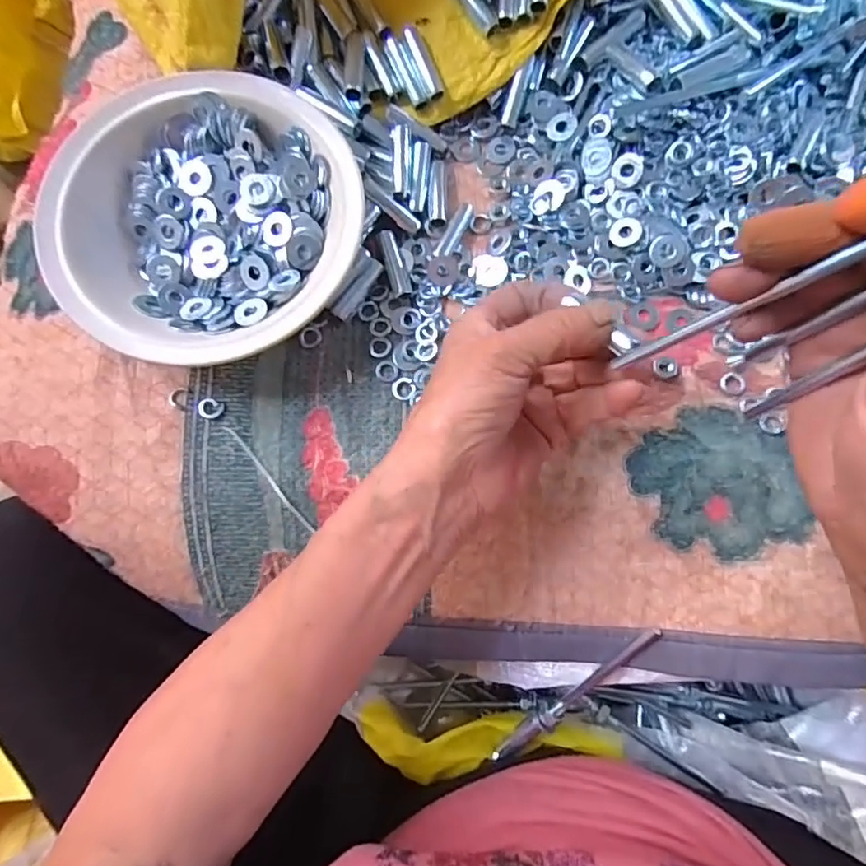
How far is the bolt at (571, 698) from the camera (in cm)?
33.3
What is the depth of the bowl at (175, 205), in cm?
31.4
